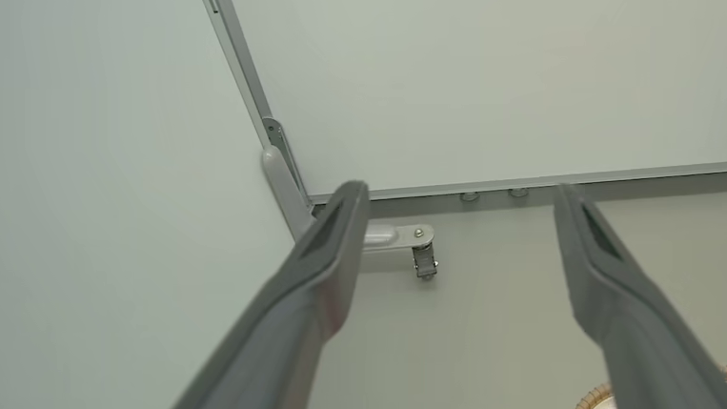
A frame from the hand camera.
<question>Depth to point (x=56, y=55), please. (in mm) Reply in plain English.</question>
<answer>Point (x=56, y=55) lies at roughly 365 mm from the camera.</answer>
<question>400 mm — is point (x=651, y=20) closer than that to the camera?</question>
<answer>No</answer>
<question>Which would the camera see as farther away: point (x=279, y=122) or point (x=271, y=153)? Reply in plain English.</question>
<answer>Of point (x=279, y=122) and point (x=271, y=153), the more remote from the camera is point (x=279, y=122).</answer>
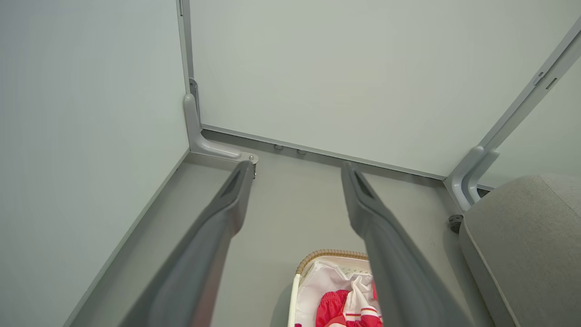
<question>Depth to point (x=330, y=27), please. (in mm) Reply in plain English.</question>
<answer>Point (x=330, y=27) lies at roughly 551 mm from the camera.</answer>
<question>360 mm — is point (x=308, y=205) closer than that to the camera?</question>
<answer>No</answer>
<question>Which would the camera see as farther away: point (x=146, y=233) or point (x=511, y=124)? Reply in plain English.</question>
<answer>Of point (x=146, y=233) and point (x=511, y=124), the more remote from the camera is point (x=511, y=124).</answer>
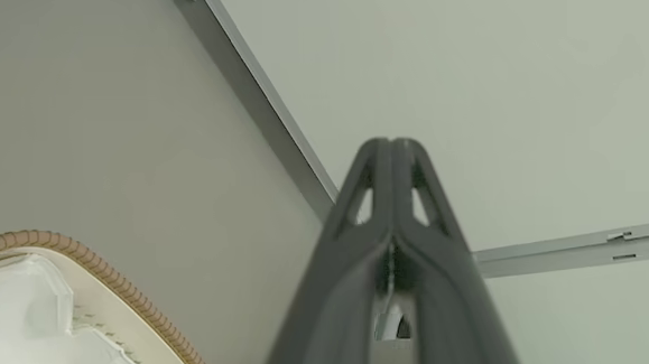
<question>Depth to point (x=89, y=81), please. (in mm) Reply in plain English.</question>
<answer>Point (x=89, y=81) lies at roughly 622 mm from the camera.</answer>
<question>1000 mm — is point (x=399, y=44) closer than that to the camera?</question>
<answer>Yes</answer>
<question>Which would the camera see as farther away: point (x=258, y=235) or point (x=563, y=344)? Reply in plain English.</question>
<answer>Of point (x=258, y=235) and point (x=563, y=344), the more remote from the camera is point (x=563, y=344).</answer>
